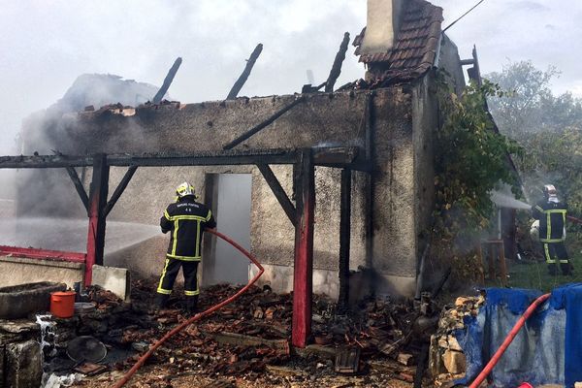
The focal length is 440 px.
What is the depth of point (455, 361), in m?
4.266
